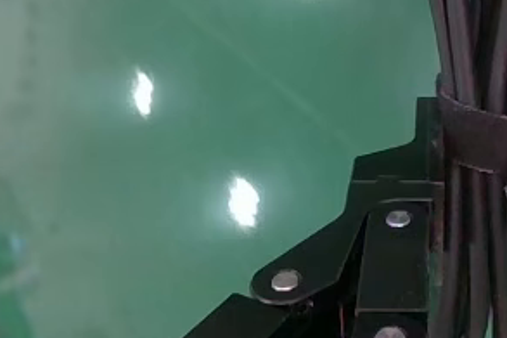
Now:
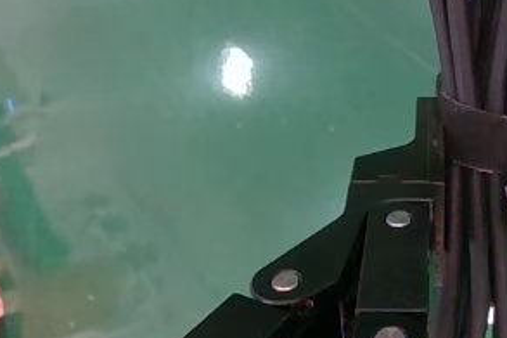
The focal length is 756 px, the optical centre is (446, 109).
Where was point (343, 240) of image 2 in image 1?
on the gripper
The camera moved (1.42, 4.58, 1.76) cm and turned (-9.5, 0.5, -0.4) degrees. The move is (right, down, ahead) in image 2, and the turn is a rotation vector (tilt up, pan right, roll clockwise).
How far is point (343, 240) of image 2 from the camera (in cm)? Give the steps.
Same point in image 1: it moves with the camera, so can't triangulate
Depth ≈ 12.0 cm
